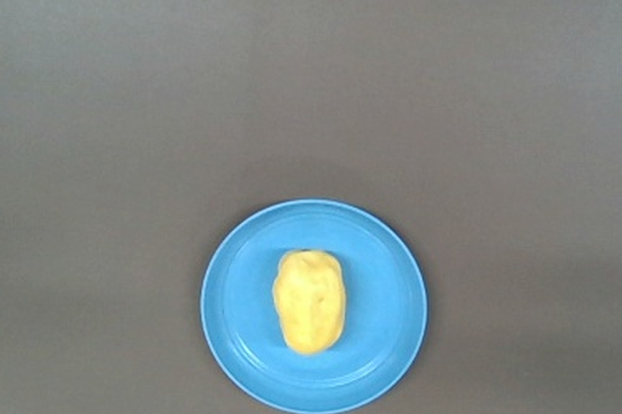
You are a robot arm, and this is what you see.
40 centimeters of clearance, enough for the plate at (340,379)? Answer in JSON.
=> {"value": true}
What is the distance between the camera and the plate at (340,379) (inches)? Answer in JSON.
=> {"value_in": 22.9}
